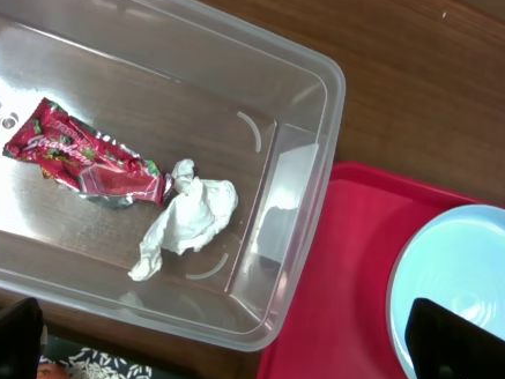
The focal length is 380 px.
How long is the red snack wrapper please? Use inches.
About 4.5 in.
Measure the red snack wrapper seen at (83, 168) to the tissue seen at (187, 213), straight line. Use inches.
Estimated: 3.3 in.
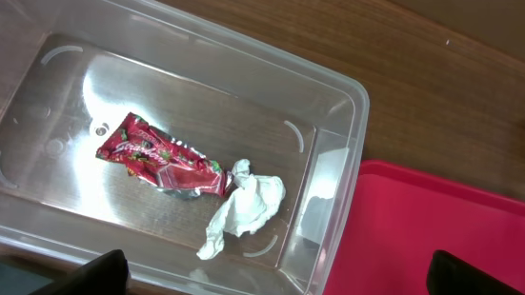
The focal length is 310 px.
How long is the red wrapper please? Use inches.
About 4.4 in.
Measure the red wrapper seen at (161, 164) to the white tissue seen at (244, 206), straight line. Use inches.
Estimated: 3.4 in.
